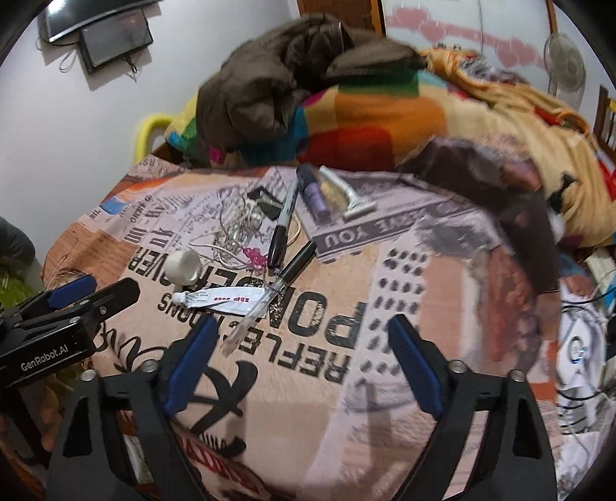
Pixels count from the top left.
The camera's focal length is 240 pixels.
Work out which of pixel (144,256) and pixel (211,134) is closer to the camera. Answer in a sentence.

Pixel (144,256) is closest.

Not the pixel distance, the real one: how far is pixel (438,256) from pixel (168,108)? Tell me briefly.

Close to 1503 millimetres.

what is distance of pixel (382,180) to the camera
Tell me briefly.

Estimated at 297 millimetres.

How far away does pixel (290,371) sit from the point where this was shot? Tell me briefly.

Approximately 166 millimetres.

Compute the depth of pixel (168,108) in camera coordinates. Tell me briefly.

1036 millimetres, roughly.

What is the distance between the camera and pixel (393,271)? Answer in a sentence.

The camera is 202 millimetres from pixel (393,271).

